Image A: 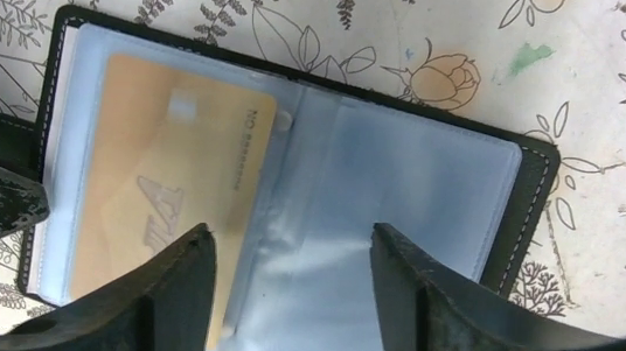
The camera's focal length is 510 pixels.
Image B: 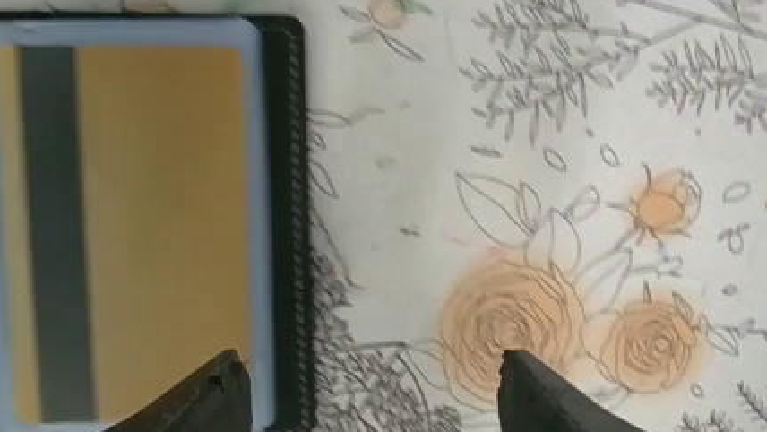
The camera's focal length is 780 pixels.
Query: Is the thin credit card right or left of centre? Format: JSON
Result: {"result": "left"}
